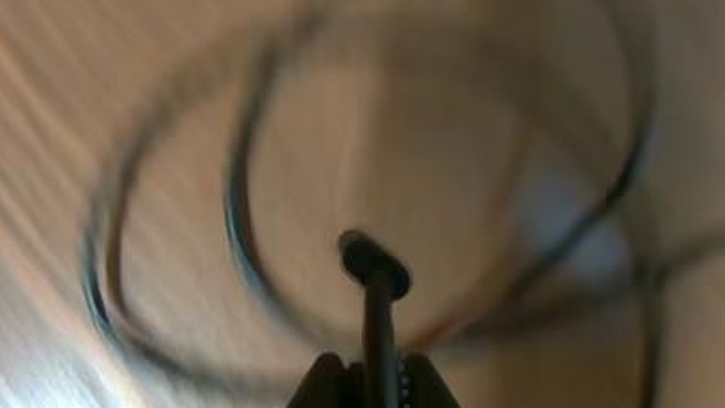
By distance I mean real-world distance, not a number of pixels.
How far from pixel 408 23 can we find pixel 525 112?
59 millimetres

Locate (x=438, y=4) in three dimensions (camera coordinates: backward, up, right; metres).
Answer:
(-0.236, 0.079, 0.030)

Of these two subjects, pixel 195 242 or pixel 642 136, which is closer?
pixel 195 242

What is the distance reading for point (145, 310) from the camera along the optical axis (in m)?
0.21

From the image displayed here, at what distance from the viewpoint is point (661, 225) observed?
0.25 meters

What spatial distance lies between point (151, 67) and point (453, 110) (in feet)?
0.38

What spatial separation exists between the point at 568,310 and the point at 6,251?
206mm

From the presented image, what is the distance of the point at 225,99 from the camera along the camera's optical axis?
22.1cm

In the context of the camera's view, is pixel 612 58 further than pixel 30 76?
Yes

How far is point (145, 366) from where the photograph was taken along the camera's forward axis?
212 mm

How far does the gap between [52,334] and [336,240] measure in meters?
0.10

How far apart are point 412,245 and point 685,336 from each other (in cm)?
12.0

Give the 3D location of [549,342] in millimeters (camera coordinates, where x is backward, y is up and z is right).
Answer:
(-236, -54, 73)

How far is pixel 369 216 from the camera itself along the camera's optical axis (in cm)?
22.7

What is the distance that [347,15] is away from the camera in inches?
9.05

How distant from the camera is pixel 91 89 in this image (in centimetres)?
21.4

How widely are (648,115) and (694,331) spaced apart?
9.1 cm

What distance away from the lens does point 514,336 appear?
0.23 m

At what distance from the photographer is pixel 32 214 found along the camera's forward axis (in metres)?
0.21

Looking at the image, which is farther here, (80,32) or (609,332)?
(609,332)

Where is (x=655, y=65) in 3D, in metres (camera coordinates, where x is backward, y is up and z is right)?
(-0.250, 0.059, 0.124)
